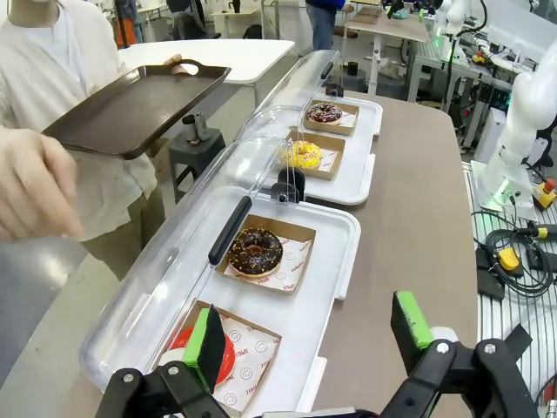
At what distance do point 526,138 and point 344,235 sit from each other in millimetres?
638

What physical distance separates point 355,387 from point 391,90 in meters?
2.754

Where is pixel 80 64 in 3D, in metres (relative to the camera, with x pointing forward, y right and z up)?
(0.467, -0.374, 0.282)

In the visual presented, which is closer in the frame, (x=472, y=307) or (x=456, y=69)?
(x=472, y=307)

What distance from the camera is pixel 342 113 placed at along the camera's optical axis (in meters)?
0.860

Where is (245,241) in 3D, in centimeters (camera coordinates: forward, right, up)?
(52.8, -5.4, -4.7)

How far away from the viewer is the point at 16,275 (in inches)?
58.28

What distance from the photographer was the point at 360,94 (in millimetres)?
959

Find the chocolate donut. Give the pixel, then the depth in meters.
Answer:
(256, 251), 0.518 meters

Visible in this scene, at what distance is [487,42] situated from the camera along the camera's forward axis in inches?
86.39

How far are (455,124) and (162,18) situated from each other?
4.334 m

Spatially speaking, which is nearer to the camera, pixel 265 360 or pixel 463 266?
pixel 265 360

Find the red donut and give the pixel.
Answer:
[178, 341]

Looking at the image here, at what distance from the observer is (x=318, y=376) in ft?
1.251

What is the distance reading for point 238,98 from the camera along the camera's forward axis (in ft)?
8.946

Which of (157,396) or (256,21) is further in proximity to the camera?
(256,21)

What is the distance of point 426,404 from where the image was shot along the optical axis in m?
0.070

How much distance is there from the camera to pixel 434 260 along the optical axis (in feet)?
1.732

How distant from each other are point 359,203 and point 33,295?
1.840 m
